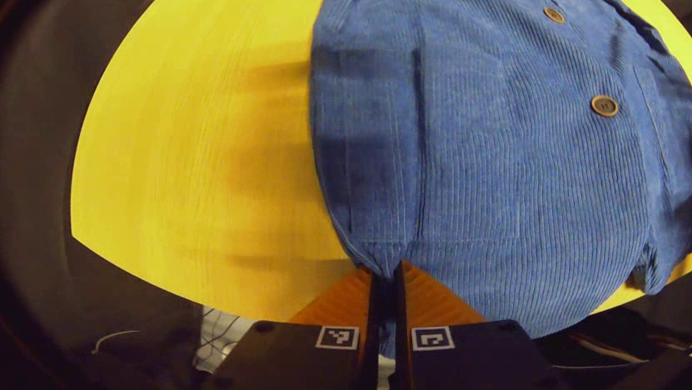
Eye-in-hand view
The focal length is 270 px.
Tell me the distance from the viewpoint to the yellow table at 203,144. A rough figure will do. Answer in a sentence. I'd say 190 mm.
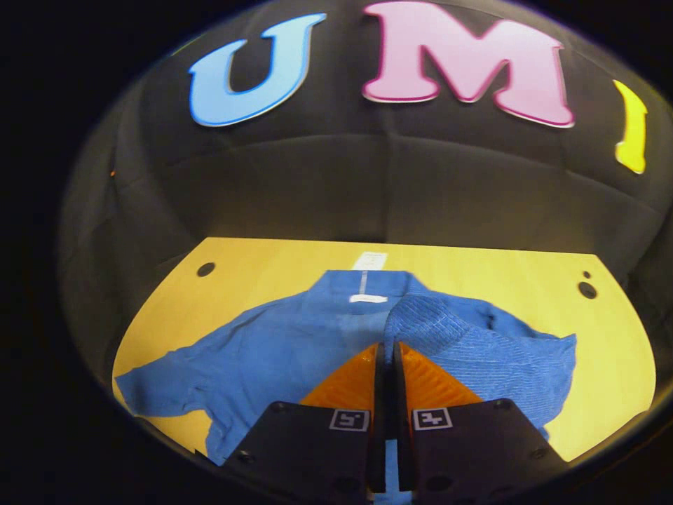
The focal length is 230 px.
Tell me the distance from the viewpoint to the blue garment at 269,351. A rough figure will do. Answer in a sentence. I'd say 285 mm.
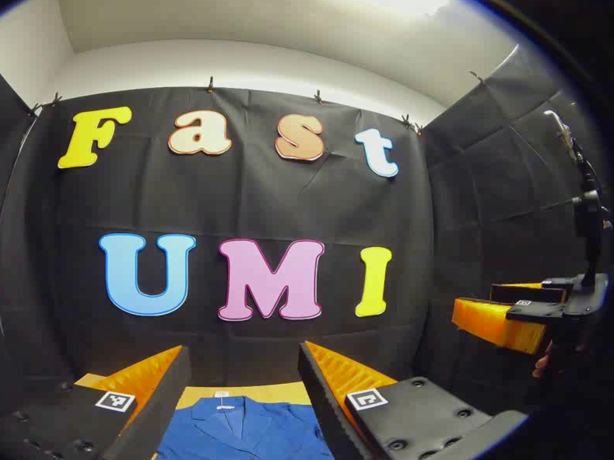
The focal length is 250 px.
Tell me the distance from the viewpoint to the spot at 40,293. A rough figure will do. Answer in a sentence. I'd say 485 mm.
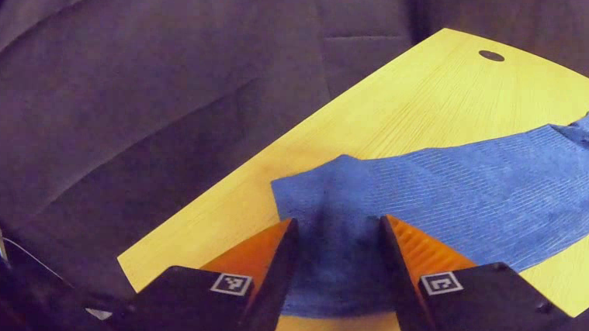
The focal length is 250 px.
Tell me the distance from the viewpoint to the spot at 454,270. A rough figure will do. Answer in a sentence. I'd say 81 mm.
